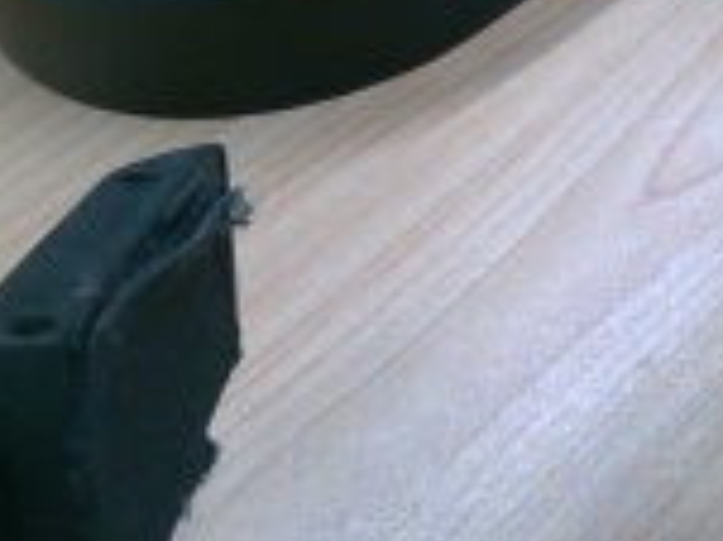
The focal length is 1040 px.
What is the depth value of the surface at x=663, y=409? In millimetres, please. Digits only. 153
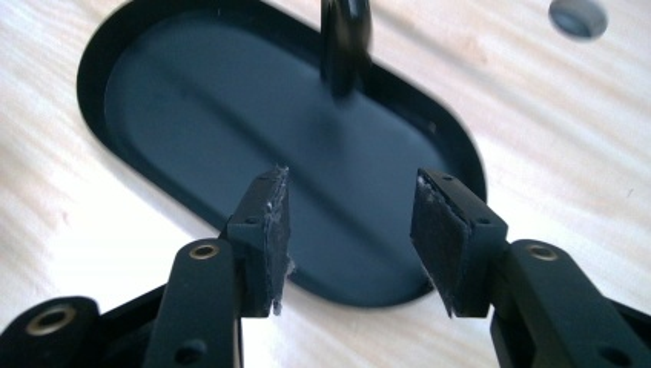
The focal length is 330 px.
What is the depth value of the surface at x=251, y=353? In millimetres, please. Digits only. 207
